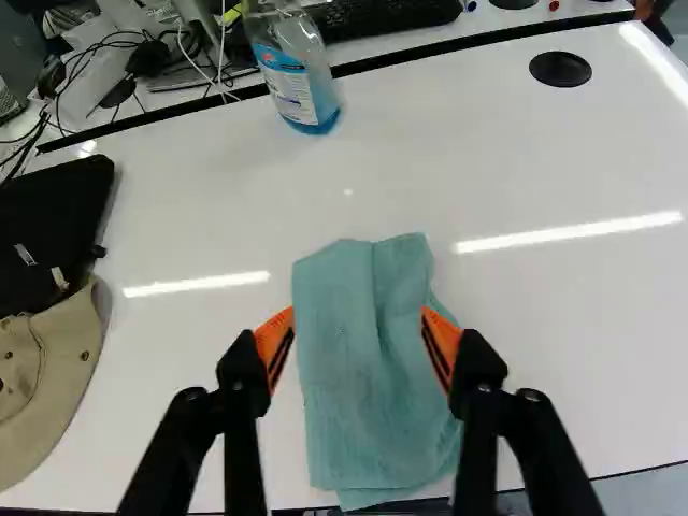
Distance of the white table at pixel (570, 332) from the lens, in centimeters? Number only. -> 25.5
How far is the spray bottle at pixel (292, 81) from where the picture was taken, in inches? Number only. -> 13.2
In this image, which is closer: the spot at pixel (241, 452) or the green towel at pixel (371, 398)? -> spot at pixel (241, 452)
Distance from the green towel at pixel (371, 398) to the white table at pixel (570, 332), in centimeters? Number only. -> 21.1
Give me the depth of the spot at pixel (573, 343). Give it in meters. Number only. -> 0.251
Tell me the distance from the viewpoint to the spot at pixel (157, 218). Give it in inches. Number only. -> 15.6
